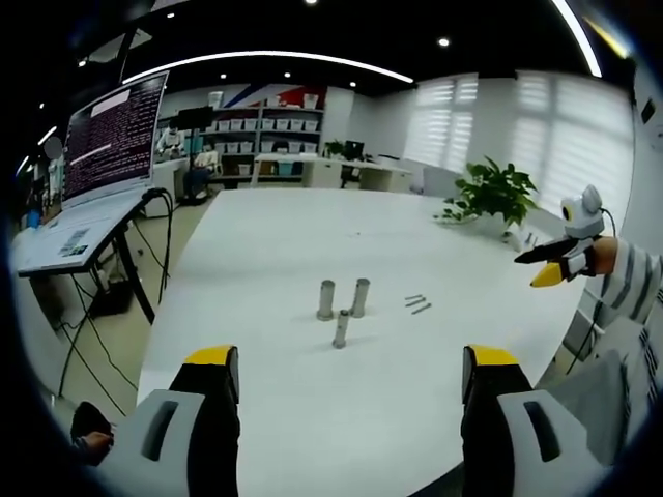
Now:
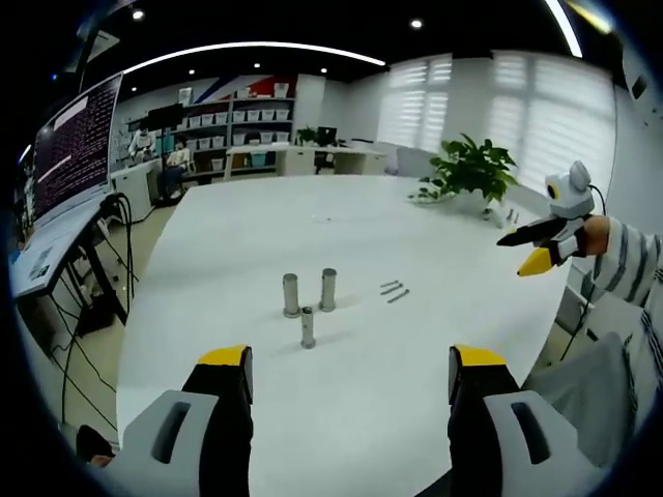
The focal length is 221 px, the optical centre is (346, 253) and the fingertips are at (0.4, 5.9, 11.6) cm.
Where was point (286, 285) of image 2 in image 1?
[323, 290]
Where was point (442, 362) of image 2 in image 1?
[457, 370]
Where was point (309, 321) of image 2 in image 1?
[344, 323]
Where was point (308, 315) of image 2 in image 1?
[344, 317]
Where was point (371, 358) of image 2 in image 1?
[394, 362]
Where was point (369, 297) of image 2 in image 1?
[394, 308]
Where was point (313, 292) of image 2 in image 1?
[345, 299]
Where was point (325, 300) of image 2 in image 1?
[356, 307]
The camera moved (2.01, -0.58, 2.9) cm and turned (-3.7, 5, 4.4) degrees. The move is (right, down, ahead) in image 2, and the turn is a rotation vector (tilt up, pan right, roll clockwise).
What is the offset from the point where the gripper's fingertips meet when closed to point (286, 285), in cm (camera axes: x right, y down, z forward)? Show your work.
Same point in image 1: (323, 290)
Lens distortion: too large to triangulate
Depth ~ 27.1 cm
Right of the camera ~ -7.6 cm
Down from the camera ~ 4.0 cm
From the fingertips = (right, down, depth) - fingertips = (-7.6, 4.0, 27.1) - (0.4, 5.9, 11.6) = (-8.0, -1.9, 15.5) cm
Would closing now pinch that exact spot? no
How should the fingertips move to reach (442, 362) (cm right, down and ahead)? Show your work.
Same point in image 1: (457, 370)
Lens distortion: too large to triangulate
Depth ~ 24.9 cm
Right of the camera ~ 12.9 cm
Down from the camera ~ 14.6 cm
From the fingertips = (right, down, depth) - fingertips = (12.9, 14.6, 24.9) - (0.4, 5.9, 11.6) = (12.5, 8.7, 13.3) cm
Would closing now pinch that exact spot? no
